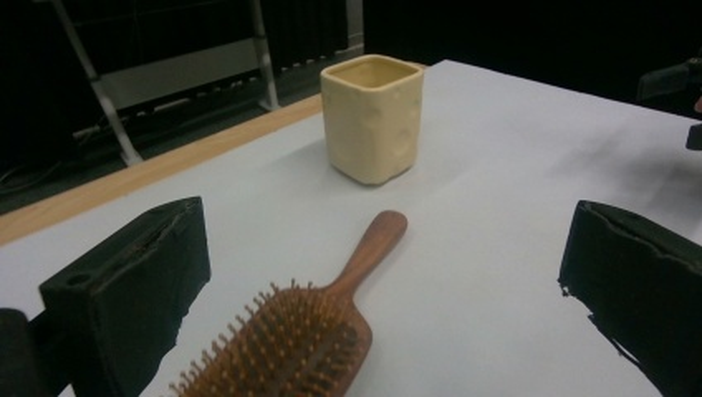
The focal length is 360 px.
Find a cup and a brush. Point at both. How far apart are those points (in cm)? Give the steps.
Cup: at (373, 116), depth ≈ 33.3 cm
Brush: at (302, 330), depth ≈ 22.7 cm
Offset in the image plane ≈ 16.7 cm
Depth offset = 33.3 - 22.7 = 10.6 cm
Distance = √(offset in the image plane² + depth offset²) = √(16.7² + 10.6²) = 19.8 cm
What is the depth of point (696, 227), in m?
0.325
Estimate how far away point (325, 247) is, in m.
0.325
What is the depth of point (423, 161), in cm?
42.8
